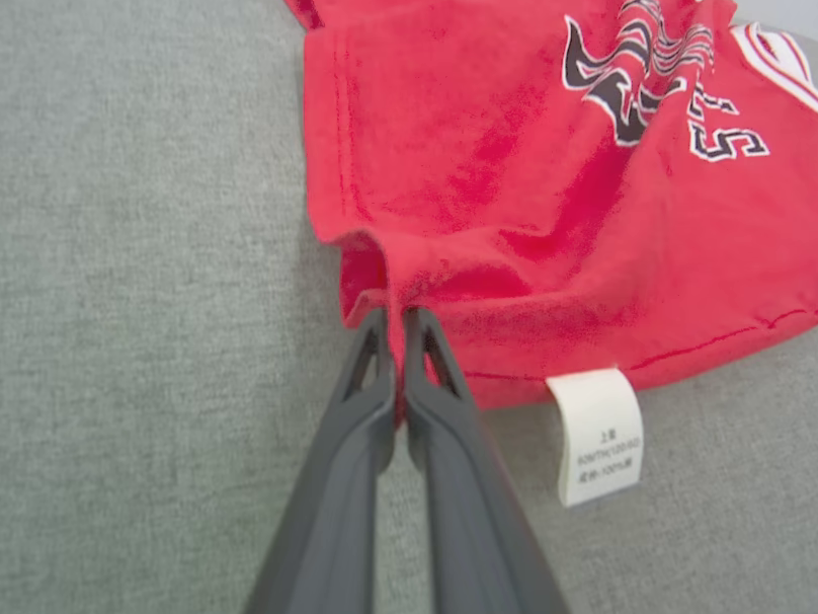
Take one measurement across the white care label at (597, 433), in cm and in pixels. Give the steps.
Actual size ≈ 2.8 cm
Edges: (591, 371), (604, 495)
Apparent size = √((604 - 591)² + (495 - 371)²) = 125 px
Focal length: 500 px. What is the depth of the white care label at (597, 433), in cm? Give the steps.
Distance = focal length × actual size / apparent size = 500 × 2.8 / 125 = 11.2 cm
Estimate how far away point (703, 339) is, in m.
0.170
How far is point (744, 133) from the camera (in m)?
0.260
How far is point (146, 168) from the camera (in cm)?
15.1
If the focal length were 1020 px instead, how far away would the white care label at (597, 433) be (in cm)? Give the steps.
Distance = focal length × actual size / apparent size = 1020 × 2.8 / 125 = 22.8 cm
